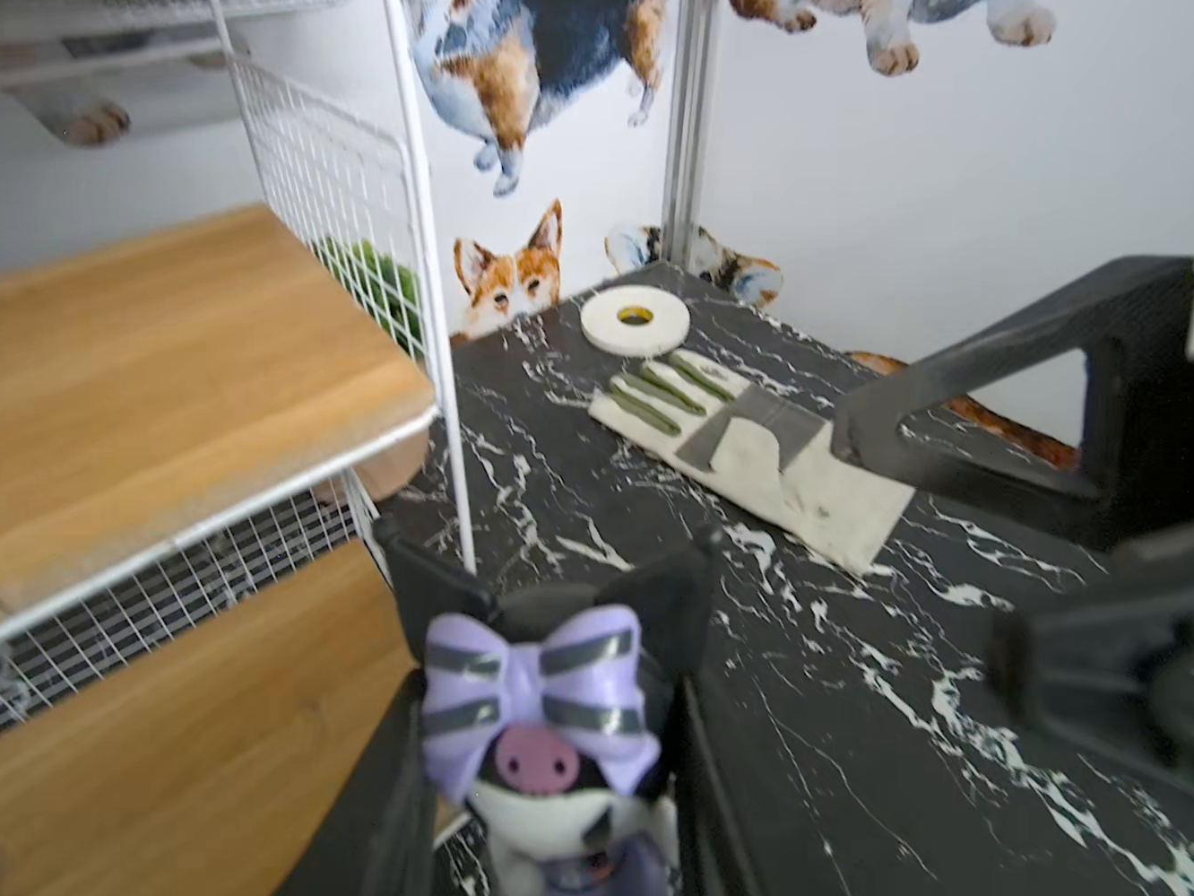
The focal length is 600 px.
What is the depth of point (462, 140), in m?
0.59
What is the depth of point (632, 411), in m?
0.56
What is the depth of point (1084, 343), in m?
0.13
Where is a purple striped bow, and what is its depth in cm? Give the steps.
Position in the image: (564, 684)
Edge pixels: (422, 709), (642, 697)
Size in the image = √((642 − 422)² + (709 − 697)²) = 220 px
Actual size ≈ 2.7 cm
Depth = focal length × actual size ÷ size in the image = 600 × 2.7 ÷ 220 = 7.4 cm
